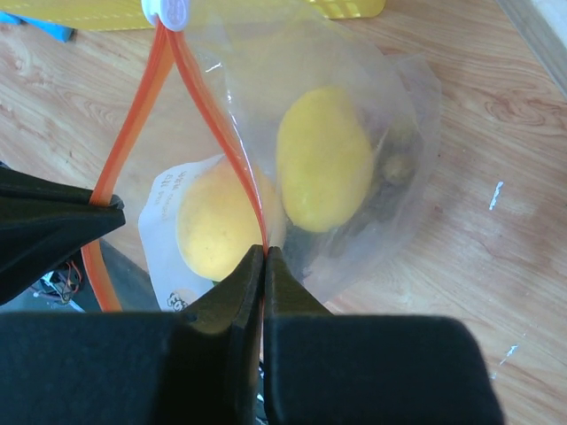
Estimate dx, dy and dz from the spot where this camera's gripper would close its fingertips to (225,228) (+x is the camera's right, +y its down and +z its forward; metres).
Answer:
(-0.027, -0.008, 0.060)

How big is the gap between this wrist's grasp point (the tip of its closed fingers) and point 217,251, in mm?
69

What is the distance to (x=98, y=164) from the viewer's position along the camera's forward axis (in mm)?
484

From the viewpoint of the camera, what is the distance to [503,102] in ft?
0.939

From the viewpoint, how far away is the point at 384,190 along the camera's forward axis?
0.318 m

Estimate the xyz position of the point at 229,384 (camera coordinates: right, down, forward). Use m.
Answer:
(-0.009, 0.029, 0.057)

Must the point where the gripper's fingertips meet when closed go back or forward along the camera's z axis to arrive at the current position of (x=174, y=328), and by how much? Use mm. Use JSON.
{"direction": "back", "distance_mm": 114}

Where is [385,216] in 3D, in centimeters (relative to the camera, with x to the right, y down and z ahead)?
(10.0, 0.6, 32.9)

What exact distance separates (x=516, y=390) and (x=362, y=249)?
0.618ft

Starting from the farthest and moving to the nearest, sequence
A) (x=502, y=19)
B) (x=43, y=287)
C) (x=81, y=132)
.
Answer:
(x=43, y=287) > (x=81, y=132) > (x=502, y=19)

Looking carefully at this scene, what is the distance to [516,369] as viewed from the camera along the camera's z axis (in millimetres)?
311

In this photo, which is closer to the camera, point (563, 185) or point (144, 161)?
point (563, 185)

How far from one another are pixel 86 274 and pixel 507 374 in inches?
21.58

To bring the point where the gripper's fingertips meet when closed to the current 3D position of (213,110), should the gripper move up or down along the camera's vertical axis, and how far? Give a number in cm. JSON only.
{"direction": "up", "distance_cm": 6.0}

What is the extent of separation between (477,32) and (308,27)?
0.145m

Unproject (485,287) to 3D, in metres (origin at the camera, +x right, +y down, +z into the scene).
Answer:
(0.187, 0.070, 0.312)

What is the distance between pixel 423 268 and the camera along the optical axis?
0.331m

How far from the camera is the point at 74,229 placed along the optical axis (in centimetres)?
17.9

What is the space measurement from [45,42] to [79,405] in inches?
24.42

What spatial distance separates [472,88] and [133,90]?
38.8cm

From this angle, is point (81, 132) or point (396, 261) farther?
point (81, 132)

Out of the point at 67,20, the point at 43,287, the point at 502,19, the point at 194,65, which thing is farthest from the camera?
the point at 43,287

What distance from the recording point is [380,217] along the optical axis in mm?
328

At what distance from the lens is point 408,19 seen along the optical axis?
1.001 feet

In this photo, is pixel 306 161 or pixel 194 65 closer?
pixel 194 65

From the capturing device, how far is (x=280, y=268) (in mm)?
115

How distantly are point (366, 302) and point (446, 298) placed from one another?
7.7 cm
